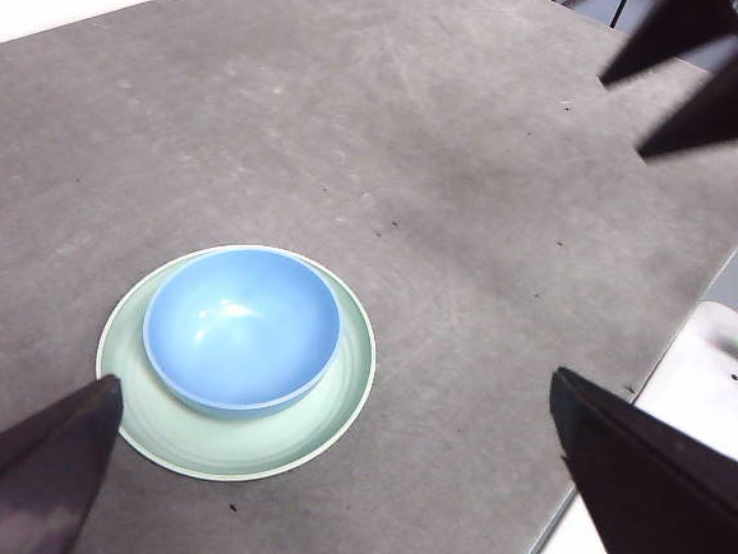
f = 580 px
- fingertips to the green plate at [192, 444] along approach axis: 21 cm
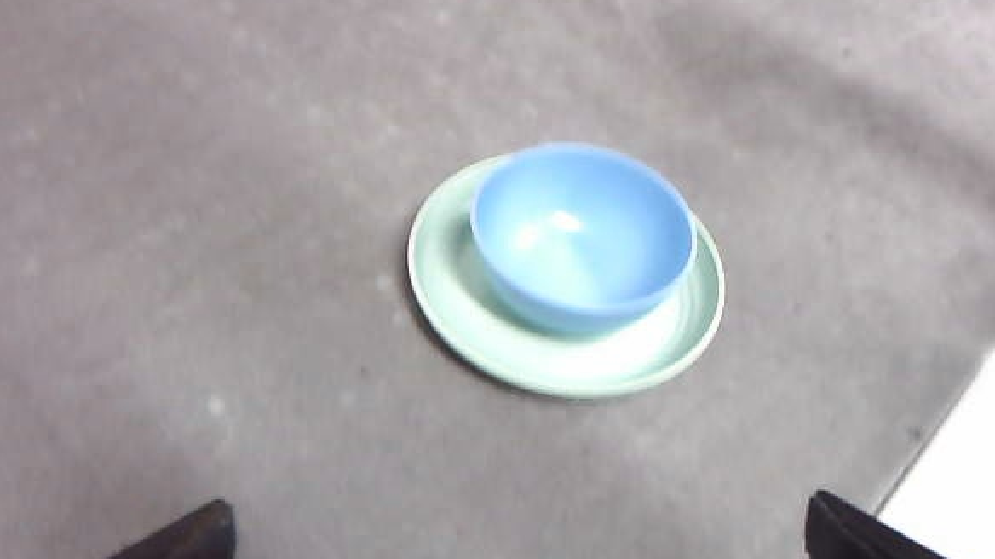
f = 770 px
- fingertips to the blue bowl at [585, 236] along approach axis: 41 cm
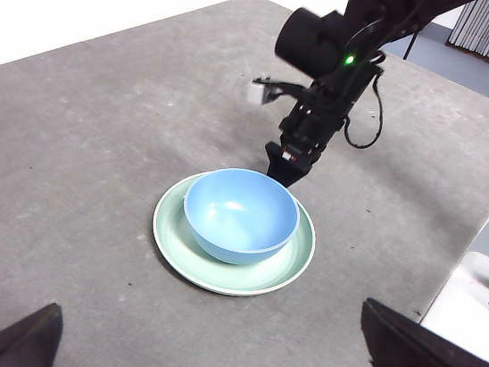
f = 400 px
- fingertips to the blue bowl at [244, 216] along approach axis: 39 cm
